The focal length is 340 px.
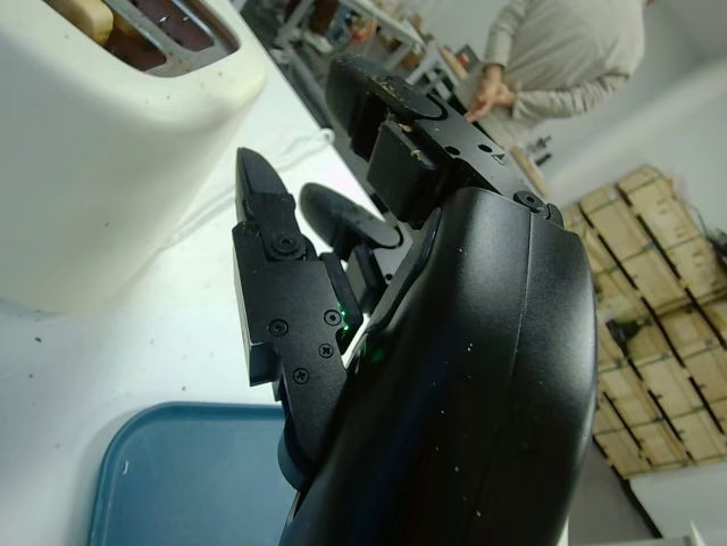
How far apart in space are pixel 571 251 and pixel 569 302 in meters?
0.01

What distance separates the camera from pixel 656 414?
2.42 m

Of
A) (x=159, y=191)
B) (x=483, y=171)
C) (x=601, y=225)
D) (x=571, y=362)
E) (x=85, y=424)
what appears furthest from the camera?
(x=601, y=225)

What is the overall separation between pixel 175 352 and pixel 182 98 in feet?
0.56

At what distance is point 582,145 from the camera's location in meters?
2.78

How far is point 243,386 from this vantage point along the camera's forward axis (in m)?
0.25

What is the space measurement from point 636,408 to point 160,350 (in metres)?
3.33

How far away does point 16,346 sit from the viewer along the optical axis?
17.7 centimetres

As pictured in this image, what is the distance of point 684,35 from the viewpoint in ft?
7.85

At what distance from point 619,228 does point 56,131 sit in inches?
123.48

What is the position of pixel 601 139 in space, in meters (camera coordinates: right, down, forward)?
(1.992, -1.016, 2.693)

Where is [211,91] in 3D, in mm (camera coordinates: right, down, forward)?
(-55, -69, 134)

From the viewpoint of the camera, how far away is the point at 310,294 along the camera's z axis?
85 millimetres

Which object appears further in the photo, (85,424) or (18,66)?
(85,424)

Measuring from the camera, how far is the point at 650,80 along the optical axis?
99.38 inches

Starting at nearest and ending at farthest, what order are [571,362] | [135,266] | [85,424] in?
[571,362], [85,424], [135,266]

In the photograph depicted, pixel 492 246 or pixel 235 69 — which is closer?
pixel 492 246

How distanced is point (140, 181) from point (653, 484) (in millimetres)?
3700

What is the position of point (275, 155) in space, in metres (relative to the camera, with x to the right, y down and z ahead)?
(-0.095, -0.140, 0.427)

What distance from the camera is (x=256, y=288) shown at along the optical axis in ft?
0.27

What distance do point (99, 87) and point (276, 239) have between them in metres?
0.07

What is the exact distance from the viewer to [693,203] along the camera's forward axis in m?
2.39

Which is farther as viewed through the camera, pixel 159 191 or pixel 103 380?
pixel 103 380
